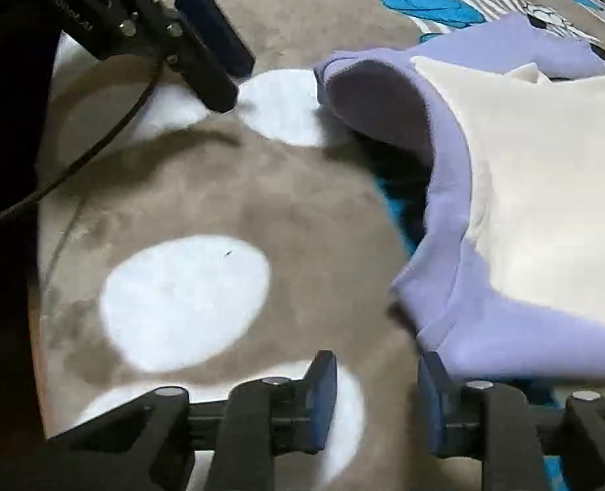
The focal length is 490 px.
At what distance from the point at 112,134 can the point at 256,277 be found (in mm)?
102

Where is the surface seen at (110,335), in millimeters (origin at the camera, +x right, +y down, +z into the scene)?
(-70, 32, 166)

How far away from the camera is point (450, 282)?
0.572 feet

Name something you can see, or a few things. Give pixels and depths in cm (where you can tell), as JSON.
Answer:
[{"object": "blanket", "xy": [174, 171], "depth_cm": 22.0}, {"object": "black cable", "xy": [83, 161]}]

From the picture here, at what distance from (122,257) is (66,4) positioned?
98 mm

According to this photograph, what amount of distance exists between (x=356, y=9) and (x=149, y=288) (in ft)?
0.964

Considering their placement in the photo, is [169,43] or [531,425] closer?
[531,425]

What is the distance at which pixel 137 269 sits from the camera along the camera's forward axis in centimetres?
18.5

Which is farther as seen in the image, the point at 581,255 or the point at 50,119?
the point at 50,119

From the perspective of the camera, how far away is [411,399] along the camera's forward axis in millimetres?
172

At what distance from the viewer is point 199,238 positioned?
0.199 metres

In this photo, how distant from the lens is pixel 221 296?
18.4cm

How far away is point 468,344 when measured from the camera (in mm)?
168

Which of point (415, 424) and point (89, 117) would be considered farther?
point (89, 117)

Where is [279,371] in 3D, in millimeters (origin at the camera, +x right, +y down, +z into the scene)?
(-9, 44, 170)

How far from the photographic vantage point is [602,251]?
0.199m

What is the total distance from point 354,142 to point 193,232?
0.103m

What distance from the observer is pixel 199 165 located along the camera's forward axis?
8.83 inches
